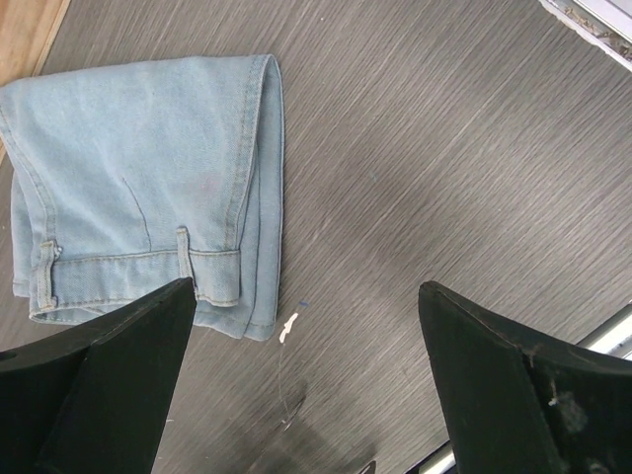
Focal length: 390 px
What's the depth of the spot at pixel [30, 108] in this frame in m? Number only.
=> 0.309
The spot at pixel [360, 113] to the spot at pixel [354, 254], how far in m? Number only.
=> 0.101
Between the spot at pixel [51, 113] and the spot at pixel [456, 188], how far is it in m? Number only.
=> 0.317
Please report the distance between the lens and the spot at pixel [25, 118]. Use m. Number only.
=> 0.311
